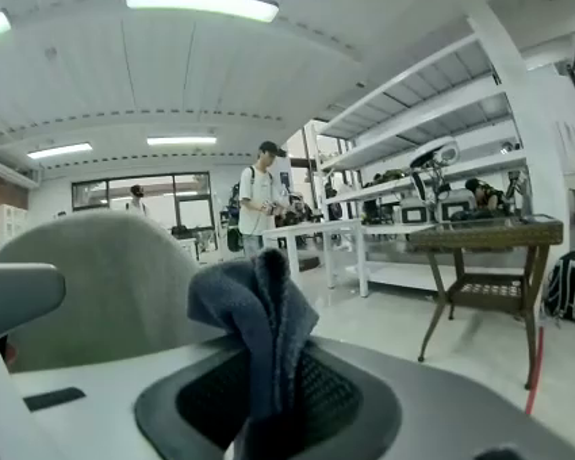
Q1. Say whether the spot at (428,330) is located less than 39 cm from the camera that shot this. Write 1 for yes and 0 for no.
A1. 0

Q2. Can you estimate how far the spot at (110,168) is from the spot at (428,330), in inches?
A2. 235.1 in

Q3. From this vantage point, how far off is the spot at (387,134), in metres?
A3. 1.620 m

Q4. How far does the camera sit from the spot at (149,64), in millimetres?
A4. 1774 mm

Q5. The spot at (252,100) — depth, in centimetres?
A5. 309.8 cm

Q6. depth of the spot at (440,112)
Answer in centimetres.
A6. 119.9 cm

